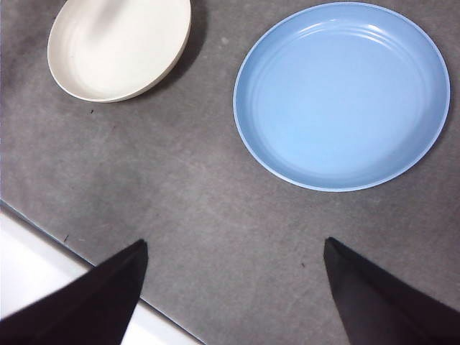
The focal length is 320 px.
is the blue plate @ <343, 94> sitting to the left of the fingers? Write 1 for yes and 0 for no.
0
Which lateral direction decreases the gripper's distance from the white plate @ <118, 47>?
Left
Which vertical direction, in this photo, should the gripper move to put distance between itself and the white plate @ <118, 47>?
Down
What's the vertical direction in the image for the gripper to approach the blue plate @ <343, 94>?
Up
